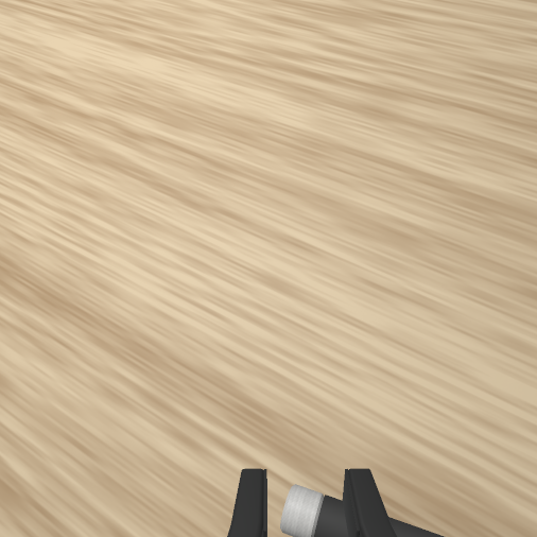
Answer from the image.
the spot at 371,138 lateral side vs the fingertips = Right
forward distance from fingertips along the approach axis to the spot at 371,138 = 0.131 metres
TCP aim correction toward the spot at 280,273 = Left 0.006 metres and up 0.032 metres
wrist frame vert delta from the tool axis to the spot at 371,138 = Up 0.083 metres
remaining stroke from the jaw tips to the spot at 280,273 = 0.087 metres
